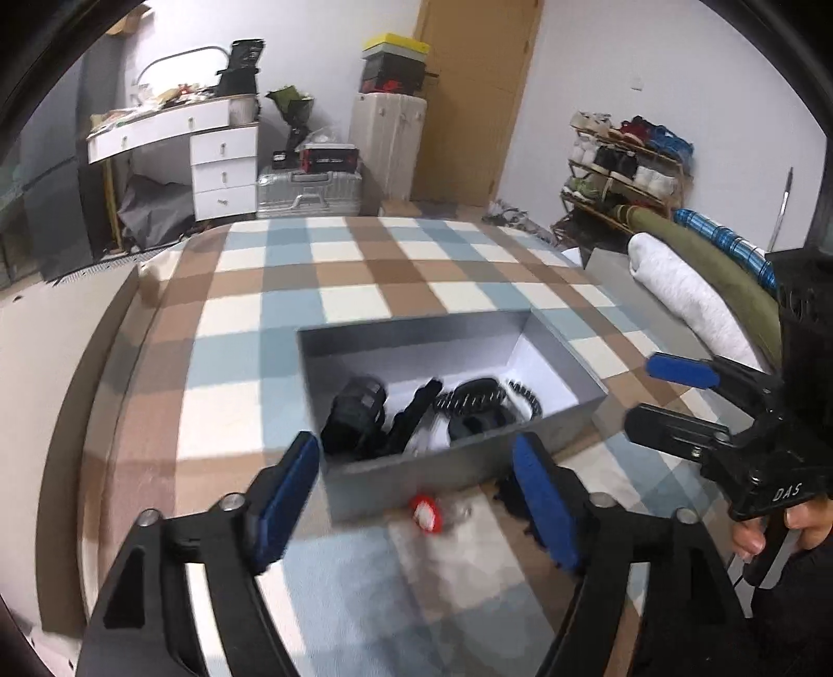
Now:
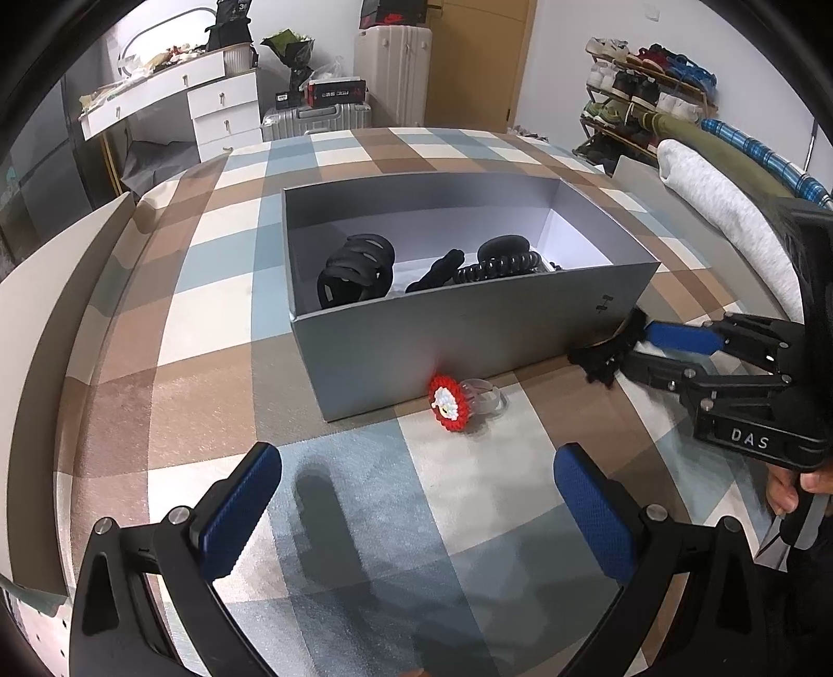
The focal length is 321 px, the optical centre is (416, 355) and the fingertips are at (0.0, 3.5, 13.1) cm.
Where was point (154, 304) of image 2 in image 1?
[167, 395]
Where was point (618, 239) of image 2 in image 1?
[576, 371]
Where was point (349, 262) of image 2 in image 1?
[351, 409]
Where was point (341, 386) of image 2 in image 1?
[347, 505]
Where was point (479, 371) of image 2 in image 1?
[451, 486]
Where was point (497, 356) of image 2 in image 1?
[466, 478]
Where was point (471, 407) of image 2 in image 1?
[443, 519]
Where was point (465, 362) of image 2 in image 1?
[440, 483]
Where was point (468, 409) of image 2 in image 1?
[441, 520]
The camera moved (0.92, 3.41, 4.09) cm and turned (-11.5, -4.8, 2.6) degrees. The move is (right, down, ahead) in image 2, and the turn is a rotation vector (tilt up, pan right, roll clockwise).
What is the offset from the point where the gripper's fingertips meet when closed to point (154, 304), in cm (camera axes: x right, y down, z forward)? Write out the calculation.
In image 1: (167, 395)
Lens distortion: too large to triangulate
Depth by eye ≈ 16.8 cm
Right of the camera ≈ -18.4 cm
Down from the camera ≈ -3.6 cm
From the fingertips = (right, down, depth) - fingertips = (-18.4, -3.6, 16.8) - (0.0, 3.5, 13.1) = (-18.4, -7.1, 3.7) cm
Between the fingers? no
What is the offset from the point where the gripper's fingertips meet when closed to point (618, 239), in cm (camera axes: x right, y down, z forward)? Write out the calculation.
In image 1: (576, 371)
Lens distortion: too large to triangulate
Depth by eye ≈ 15.6 cm
Right of the camera ≈ 12.2 cm
Down from the camera ≈ -7.0 cm
From the fingertips = (right, down, depth) - fingertips = (12.2, -7.0, 15.6) - (0.0, 3.5, 13.1) = (12.2, -10.5, 2.5) cm
Between the fingers? no
